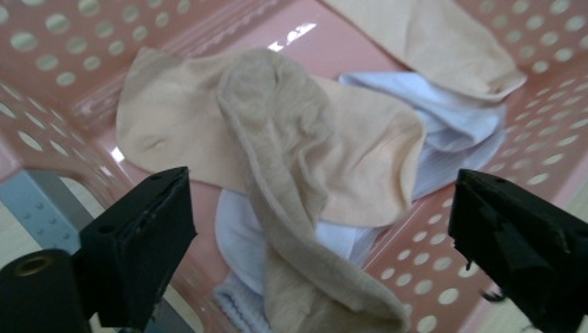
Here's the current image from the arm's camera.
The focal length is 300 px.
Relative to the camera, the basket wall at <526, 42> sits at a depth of 22 cm.
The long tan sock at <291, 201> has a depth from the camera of 14 cm.
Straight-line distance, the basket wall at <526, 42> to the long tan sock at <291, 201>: 22 cm.
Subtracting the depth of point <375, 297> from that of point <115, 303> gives -6 cm.
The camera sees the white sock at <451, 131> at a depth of 18 cm.
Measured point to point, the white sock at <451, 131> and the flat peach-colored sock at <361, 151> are 6 cm apart.
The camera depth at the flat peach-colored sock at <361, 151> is 17 cm.
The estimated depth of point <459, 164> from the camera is 19 cm.
